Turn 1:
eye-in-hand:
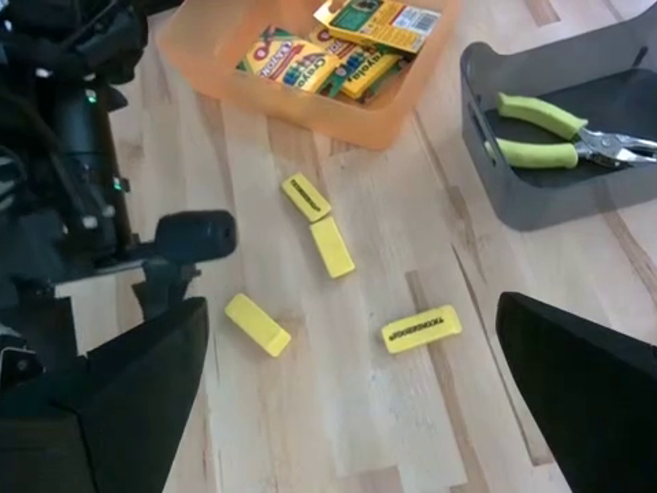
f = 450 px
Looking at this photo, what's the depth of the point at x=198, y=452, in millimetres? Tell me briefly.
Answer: Depth: 336 mm.
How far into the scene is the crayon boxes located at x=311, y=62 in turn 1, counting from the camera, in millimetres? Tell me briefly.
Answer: 437 mm, roughly.
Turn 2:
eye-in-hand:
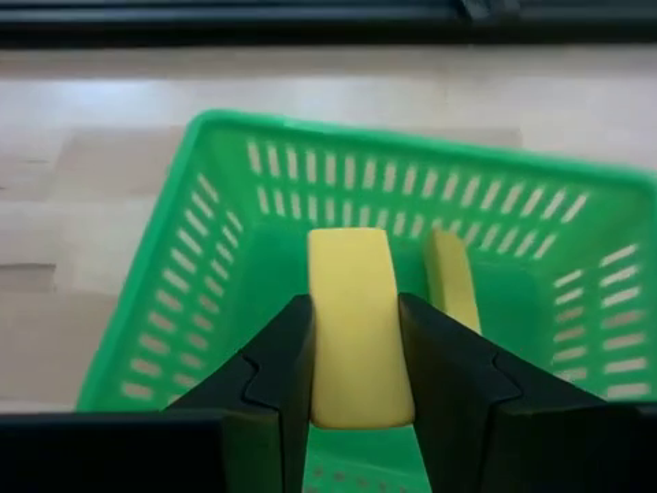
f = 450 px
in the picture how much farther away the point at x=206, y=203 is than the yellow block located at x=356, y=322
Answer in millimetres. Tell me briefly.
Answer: Just about 58 mm.
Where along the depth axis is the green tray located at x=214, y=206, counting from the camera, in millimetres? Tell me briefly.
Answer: I'd estimate 165 mm.
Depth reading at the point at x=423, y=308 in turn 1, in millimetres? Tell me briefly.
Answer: Depth: 350 mm.
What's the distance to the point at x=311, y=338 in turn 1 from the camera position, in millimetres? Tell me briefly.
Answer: Estimated at 355 mm.
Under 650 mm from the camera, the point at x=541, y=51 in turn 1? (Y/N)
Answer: Y
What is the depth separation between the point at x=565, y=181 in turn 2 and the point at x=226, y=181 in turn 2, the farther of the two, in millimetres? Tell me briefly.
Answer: Just about 25 mm.
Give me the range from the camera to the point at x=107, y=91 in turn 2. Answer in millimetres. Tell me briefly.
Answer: Roughly 232 mm from the viewpoint.
